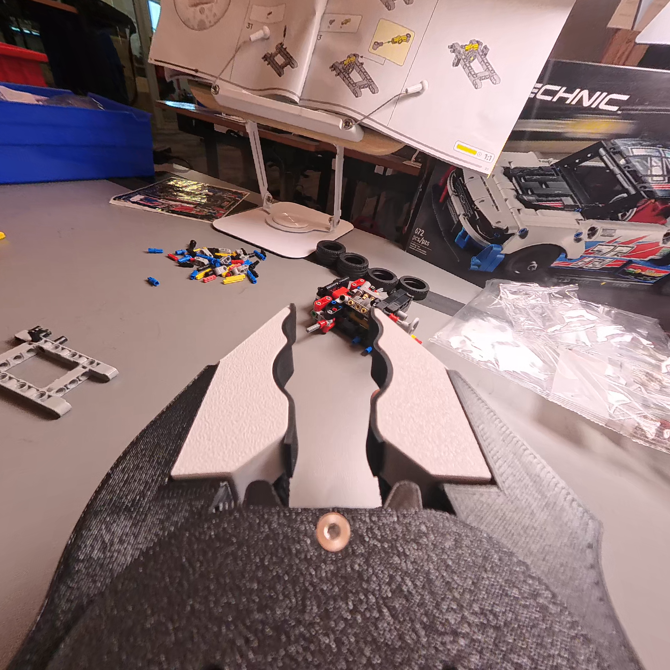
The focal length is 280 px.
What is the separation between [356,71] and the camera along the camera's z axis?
31.7cm

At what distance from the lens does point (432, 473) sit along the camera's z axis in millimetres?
63

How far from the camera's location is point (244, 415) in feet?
0.249

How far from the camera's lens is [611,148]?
30.3 cm

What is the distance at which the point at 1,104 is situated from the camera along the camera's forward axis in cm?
36.8

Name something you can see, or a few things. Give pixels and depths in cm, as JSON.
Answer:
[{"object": "sticker sheet", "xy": [181, 199], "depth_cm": 50.1}, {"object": "instruction booklet", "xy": [362, 61], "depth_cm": 31.4}, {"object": "grey table", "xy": [90, 308], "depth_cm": 25.6}, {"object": "blue bin", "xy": [68, 141], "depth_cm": 44.0}, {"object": "white stand", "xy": [286, 224], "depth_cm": 47.2}]

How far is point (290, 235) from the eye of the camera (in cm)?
45.8

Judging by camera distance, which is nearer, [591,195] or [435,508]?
[435,508]

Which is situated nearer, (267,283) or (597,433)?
(597,433)

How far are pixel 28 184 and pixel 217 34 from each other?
1.189ft

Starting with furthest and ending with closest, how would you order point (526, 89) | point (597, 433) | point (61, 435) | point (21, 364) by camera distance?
point (526, 89) → point (597, 433) → point (21, 364) → point (61, 435)

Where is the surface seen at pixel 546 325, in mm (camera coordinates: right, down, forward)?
(219, -10, 291)

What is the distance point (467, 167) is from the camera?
0.329 meters

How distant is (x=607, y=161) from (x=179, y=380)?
1.589 feet

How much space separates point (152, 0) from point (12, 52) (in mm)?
6414

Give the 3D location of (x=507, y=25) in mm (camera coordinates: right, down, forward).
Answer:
(182, -327, 297)

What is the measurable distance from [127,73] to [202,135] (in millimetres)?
2540

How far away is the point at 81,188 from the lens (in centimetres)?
45.8
